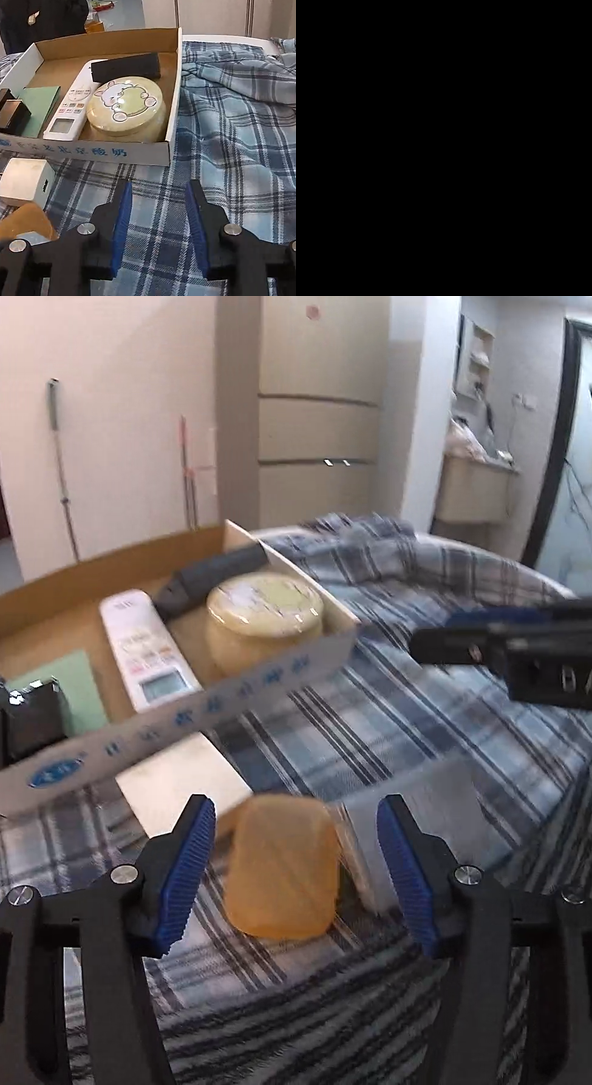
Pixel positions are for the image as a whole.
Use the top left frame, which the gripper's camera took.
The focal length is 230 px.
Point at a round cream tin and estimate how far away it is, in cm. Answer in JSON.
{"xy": [127, 109], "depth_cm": 18.9}
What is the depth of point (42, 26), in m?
1.227
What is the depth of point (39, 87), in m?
0.305
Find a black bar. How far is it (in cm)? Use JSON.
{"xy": [125, 67], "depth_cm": 22.2}
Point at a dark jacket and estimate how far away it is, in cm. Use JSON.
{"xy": [37, 8], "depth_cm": 116.8}
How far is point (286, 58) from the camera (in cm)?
28.3
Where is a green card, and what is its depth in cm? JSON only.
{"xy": [41, 101], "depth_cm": 27.0}
